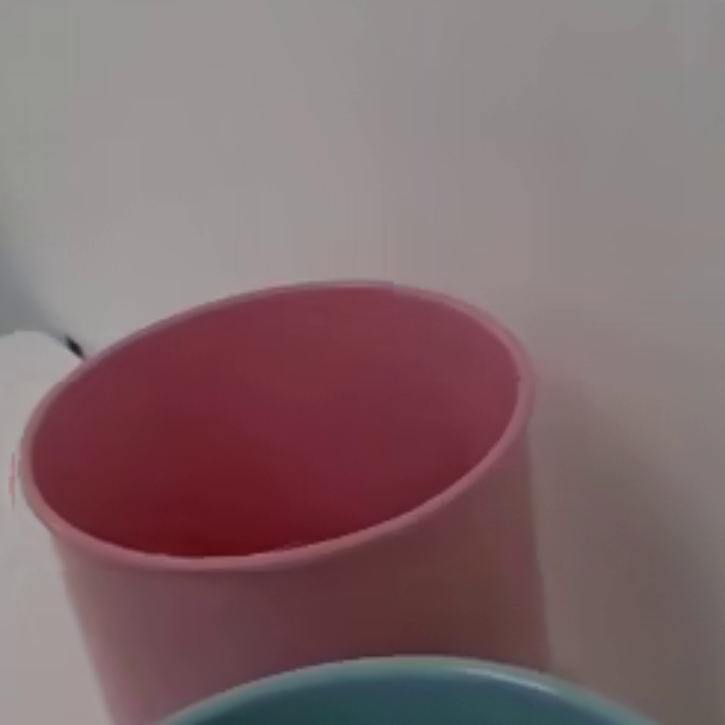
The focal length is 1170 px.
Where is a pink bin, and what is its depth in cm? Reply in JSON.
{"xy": [196, 504], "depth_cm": 45.4}
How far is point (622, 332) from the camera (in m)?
0.418
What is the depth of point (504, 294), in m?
0.464
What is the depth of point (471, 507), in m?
0.323
